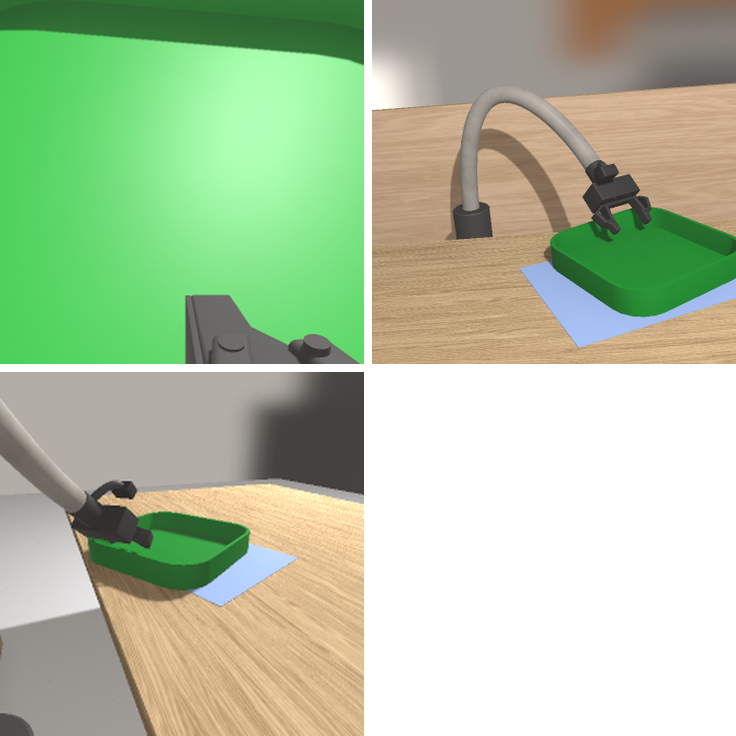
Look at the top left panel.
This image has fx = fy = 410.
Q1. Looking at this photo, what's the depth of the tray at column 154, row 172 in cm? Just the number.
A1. 17.5

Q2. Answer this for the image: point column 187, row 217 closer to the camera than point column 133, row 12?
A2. Yes.

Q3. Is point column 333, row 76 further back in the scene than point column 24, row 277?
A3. Yes.

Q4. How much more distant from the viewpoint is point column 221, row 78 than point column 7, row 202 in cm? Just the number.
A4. 6.1

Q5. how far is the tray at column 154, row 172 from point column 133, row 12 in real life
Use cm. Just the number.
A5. 12.9

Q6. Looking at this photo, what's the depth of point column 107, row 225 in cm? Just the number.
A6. 15.7

